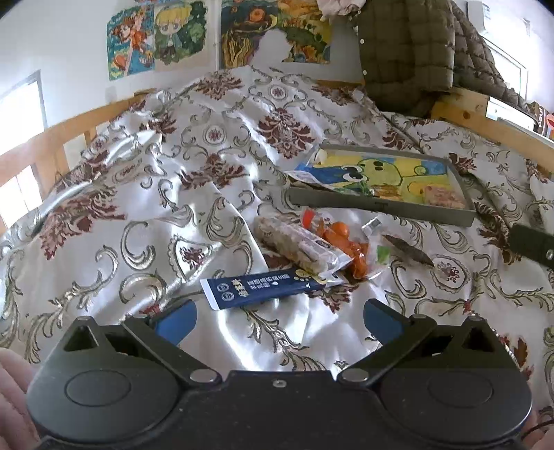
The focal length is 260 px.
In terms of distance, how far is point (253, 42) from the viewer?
0.95 m

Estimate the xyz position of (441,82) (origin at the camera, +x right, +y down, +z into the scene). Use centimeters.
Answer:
(52.4, -51.1, 60.6)

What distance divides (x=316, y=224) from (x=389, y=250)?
116 mm

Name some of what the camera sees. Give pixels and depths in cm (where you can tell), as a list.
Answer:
- clear-wrapped grain bar [296, 247]
- dark leaf-like scrap [409, 249]: 35.1 cm
- dark blue snack bar [263, 287]: 27.3 cm
- grey tray [374, 204]: 43.0 cm

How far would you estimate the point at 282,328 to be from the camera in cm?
24.0

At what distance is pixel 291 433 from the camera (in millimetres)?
41

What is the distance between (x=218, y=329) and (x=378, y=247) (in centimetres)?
25.9

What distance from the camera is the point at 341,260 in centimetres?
30.4

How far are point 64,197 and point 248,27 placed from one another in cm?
109.1

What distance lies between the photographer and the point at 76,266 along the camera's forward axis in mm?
218

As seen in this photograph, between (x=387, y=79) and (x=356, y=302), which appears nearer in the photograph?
(x=356, y=302)

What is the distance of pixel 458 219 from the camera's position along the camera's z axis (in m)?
0.39

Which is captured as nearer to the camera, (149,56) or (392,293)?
(392,293)

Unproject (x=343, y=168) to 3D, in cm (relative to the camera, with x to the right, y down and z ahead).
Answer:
(15.2, -16.9, 59.8)

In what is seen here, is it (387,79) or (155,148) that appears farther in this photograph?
(387,79)

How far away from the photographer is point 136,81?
37.11 inches

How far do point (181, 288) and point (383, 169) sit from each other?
530mm

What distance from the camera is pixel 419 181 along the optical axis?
52.5 cm
